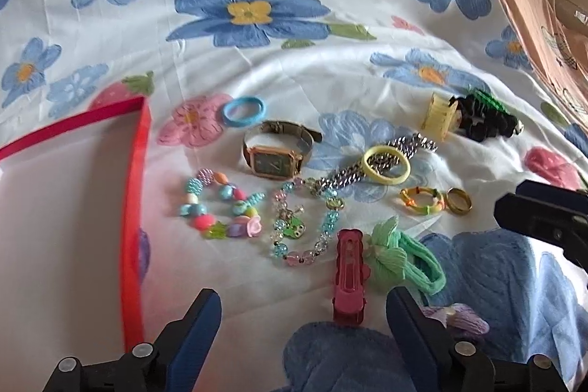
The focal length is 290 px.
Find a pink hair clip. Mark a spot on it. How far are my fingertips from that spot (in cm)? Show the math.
Where the fingertips would meet: at (304, 292), depth ~ 13.1 cm
Pink hair clip: at (348, 271), depth ~ 14.9 cm
Forward = object depth - fingertip depth = 14.9 - 13.1 = 1.8 cm
Right of the fingertips ~ 2.3 cm
Down from the fingertips ~ -0.6 cm
Total distance = sqrt(forward**2 + right**2 + down**2) = sqrt(1.8**2 + 2.3**2 + (-0.6)**2) = 3.0 cm
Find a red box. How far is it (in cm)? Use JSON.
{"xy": [134, 215], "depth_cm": 15.6}
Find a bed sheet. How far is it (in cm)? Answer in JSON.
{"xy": [254, 52], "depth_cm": 32.7}
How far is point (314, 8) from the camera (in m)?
0.428
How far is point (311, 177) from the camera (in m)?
0.210
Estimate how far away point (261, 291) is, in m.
0.149
